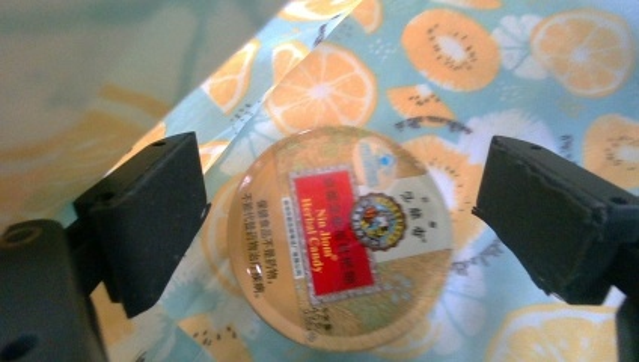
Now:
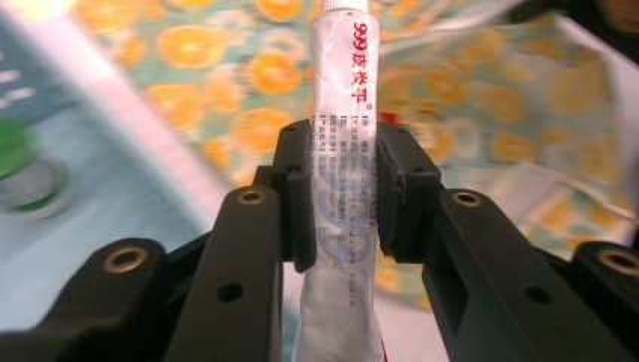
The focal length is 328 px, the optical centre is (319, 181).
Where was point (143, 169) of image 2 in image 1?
out of view
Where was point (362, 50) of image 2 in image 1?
moved
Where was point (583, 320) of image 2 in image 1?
on the gripper
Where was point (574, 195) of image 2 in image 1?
out of view
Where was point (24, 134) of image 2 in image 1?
out of view
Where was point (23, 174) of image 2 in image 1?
out of view
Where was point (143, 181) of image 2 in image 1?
out of view
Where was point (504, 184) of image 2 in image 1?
out of view
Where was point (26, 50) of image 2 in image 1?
out of view
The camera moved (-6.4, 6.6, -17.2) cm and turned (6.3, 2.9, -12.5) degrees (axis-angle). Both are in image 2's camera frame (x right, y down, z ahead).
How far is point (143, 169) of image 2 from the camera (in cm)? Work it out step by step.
Match in image 1: out of view, so can't triangulate
Depth ≈ 23.5 cm
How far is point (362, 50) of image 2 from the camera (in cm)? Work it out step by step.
Match in image 1: it moved, so can't triangulate
Depth ≈ 9.7 cm
